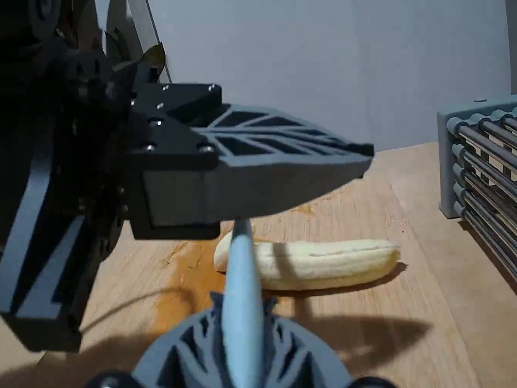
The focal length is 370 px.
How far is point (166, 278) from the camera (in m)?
0.297
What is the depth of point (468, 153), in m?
0.249
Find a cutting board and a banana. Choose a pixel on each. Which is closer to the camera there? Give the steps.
Cutting board: at (421, 360), depth ~ 17.0 cm
Banana: at (313, 265), depth ~ 23.0 cm
Depths: 17.0 < 23.0
Closer: cutting board
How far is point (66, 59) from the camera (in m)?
0.116
